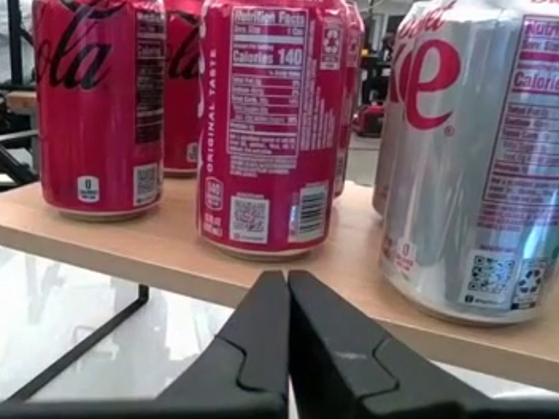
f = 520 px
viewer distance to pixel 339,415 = 0.07 m.
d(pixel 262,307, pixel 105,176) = 0.18 m.
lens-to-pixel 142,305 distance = 0.48 m.
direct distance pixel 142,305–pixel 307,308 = 0.42 m.
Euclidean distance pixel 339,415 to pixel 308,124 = 0.16 m.
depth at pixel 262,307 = 0.09 m.
